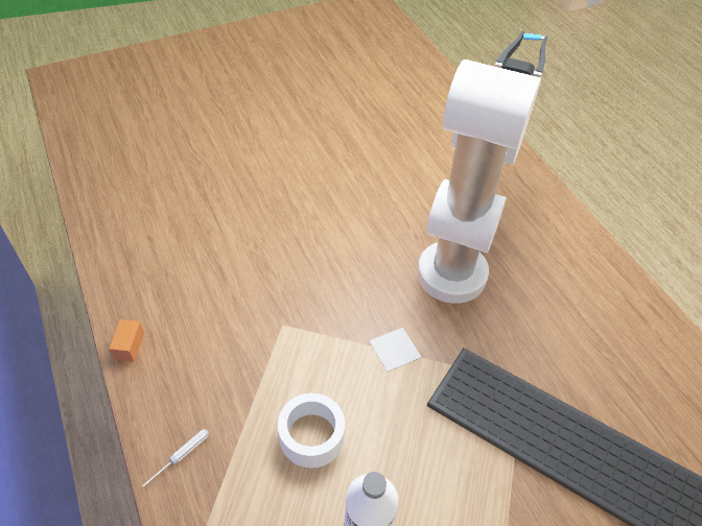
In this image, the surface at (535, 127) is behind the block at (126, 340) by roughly 169.4cm.
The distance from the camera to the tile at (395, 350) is 118.0cm.
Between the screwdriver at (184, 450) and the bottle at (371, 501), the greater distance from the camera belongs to the screwdriver.
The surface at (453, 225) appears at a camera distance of 111.9cm.
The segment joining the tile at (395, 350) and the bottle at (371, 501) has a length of 36.6cm.
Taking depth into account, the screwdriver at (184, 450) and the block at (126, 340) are 22.4cm apart.
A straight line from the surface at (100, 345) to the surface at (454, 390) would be 62.2cm long.
